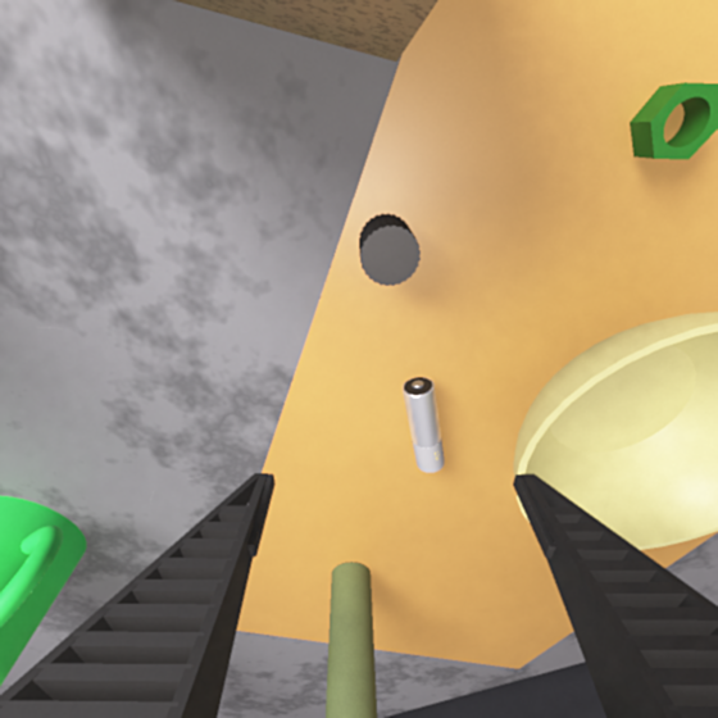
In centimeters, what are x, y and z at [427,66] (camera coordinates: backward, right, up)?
(-11.0, 2.1, 8.8)

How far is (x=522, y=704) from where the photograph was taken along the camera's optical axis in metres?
0.471

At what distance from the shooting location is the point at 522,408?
0.181 meters

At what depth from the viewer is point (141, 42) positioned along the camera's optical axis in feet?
0.348

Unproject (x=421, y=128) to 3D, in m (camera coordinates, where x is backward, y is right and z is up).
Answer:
(-0.118, 0.020, 0.074)

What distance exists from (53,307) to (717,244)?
0.262 m

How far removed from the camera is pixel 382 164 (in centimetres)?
12.3

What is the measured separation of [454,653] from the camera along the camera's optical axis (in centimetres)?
33.2

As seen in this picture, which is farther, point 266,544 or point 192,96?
point 266,544

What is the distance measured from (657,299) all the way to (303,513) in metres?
0.208

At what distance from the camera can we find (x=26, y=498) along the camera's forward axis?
21.0 cm

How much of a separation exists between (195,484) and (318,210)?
164mm

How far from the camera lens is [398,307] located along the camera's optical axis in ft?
0.495

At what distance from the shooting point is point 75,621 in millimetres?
288

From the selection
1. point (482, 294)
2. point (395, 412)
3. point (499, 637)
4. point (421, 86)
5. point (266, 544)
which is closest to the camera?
point (421, 86)

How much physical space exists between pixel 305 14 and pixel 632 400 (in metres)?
0.196

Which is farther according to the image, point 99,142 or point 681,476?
point 681,476
